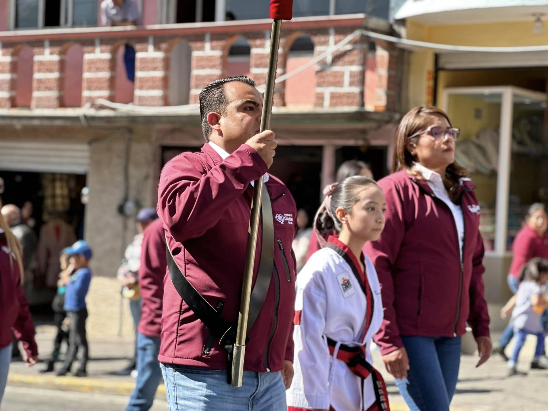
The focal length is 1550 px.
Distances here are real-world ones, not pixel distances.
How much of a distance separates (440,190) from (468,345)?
3.19 m

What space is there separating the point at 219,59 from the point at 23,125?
176 inches

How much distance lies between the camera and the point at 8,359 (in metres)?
8.41

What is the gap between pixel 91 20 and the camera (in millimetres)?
24548

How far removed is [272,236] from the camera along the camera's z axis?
5.49m

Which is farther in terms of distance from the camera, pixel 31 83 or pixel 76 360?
pixel 31 83

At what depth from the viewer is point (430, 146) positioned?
791 cm

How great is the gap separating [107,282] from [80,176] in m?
4.83

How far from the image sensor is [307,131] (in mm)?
21582

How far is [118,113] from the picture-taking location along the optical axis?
2228 centimetres

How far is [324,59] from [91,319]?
629 centimetres

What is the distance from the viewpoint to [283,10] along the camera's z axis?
207 inches

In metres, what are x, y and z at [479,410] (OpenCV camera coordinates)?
(1.82, 1.81, 13.71)

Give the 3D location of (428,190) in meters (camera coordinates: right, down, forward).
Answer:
(0.78, -0.07, 7.80)

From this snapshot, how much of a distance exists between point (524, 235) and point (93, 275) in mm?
7557

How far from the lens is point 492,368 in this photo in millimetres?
17610

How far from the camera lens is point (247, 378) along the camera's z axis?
212 inches

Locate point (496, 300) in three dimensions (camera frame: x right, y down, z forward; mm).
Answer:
(2971, 1263, 20757)

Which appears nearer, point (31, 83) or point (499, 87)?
point (499, 87)

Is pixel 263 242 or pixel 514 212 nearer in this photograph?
pixel 263 242

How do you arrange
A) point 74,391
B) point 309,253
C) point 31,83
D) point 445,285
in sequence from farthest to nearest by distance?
point 31,83 → point 74,391 → point 309,253 → point 445,285

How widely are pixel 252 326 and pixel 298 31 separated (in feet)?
49.3

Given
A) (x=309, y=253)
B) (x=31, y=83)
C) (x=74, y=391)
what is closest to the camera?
(x=309, y=253)
